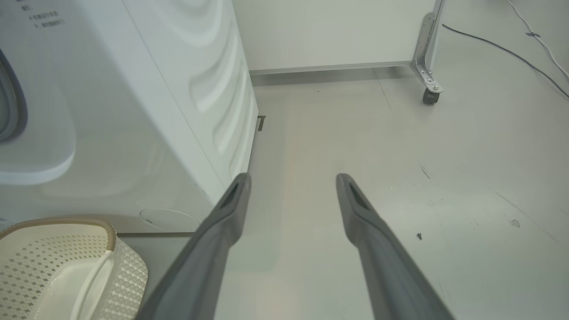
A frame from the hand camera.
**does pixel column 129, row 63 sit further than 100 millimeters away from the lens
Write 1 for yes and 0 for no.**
1

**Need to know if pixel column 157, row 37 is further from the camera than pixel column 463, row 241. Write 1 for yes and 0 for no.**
0

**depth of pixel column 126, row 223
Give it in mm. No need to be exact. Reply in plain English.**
The camera is separated from pixel column 126, row 223 by 445 millimeters.

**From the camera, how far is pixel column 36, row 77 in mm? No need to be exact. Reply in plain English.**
Pixel column 36, row 77 has a depth from the camera of 218 millimeters.

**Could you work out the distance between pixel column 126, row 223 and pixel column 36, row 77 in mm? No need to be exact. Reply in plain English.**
In the real scene, pixel column 126, row 223 and pixel column 36, row 77 are separated by 311 millimeters, point to point.

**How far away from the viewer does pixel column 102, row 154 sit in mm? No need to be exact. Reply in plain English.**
The photo places pixel column 102, row 154 at a depth of 282 millimeters.

